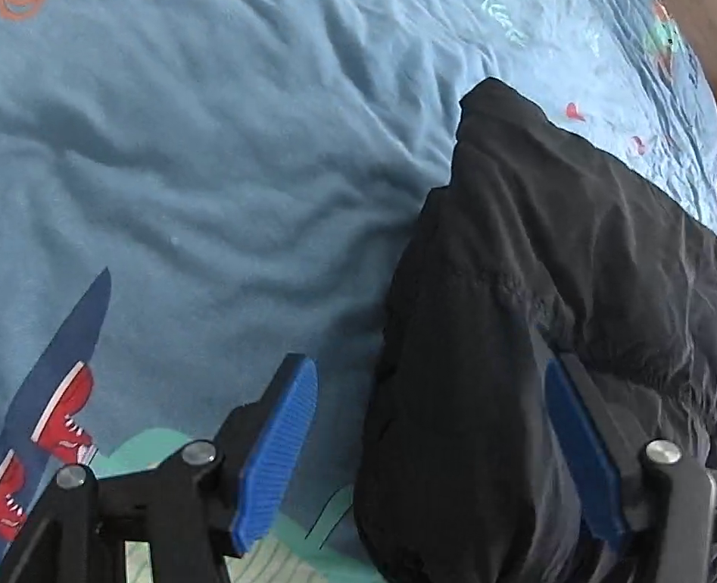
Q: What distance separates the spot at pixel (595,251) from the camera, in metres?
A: 0.204 m
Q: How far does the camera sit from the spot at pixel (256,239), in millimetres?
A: 249 mm
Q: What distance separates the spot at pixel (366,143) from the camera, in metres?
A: 0.303 m
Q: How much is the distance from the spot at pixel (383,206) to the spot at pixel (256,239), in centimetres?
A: 8.9 cm
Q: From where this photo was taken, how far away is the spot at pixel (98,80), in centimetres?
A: 21.3 cm
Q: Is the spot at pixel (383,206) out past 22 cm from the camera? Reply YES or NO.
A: YES
